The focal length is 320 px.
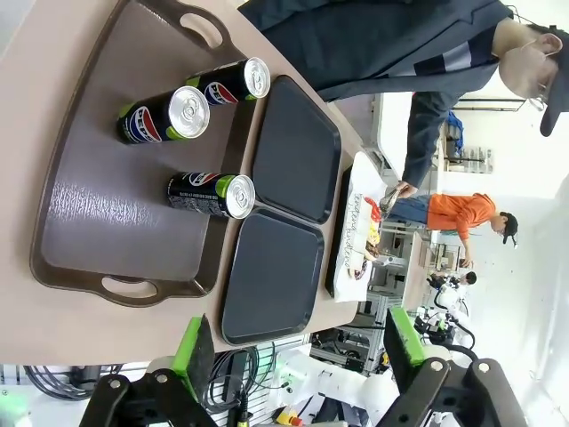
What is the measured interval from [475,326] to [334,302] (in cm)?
357.3

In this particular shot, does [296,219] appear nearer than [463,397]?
No

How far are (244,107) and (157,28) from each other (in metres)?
0.198

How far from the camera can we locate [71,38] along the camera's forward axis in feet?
0.830

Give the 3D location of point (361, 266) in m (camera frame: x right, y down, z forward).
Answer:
(0.218, 0.113, 0.974)

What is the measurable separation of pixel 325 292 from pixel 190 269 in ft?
1.710

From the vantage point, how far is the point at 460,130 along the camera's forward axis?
3.376m

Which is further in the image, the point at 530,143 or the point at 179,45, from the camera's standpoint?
the point at 530,143

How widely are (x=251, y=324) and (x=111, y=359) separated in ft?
0.996

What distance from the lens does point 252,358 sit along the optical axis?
87.8cm

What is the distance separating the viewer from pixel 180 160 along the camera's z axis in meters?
0.425

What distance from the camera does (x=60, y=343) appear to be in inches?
11.63

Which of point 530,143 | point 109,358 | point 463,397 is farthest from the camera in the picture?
point 530,143

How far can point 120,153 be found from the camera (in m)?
0.345

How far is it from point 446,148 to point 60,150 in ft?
13.191

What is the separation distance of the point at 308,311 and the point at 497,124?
4.099 metres

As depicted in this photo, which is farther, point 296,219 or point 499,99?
point 499,99

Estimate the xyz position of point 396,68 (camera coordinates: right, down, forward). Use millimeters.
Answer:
(239, -368, 641)

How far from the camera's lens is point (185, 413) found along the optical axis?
0.076 m

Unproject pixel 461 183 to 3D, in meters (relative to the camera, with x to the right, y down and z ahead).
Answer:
(2.220, -0.601, 3.743)

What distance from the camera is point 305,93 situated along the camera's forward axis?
66.5 centimetres

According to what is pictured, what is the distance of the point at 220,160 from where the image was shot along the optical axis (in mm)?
492

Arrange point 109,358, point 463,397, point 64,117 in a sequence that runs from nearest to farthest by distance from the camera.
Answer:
point 463,397
point 64,117
point 109,358
